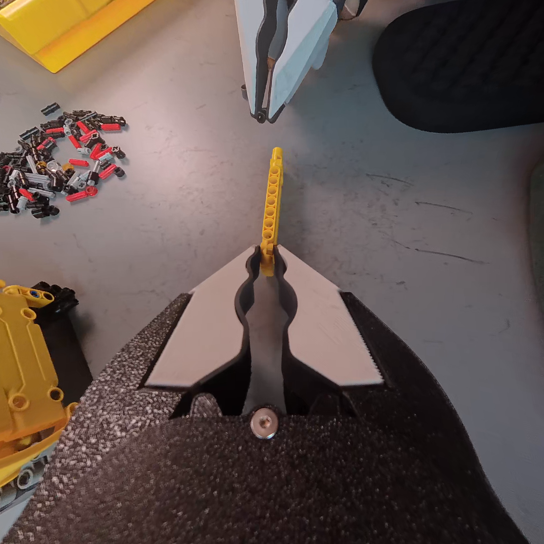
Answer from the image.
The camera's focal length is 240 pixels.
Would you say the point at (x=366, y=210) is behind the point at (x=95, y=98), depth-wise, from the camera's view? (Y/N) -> N
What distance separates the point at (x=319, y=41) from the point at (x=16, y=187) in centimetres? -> 25.8 centimeters
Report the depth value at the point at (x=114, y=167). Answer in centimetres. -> 19.8 centimeters
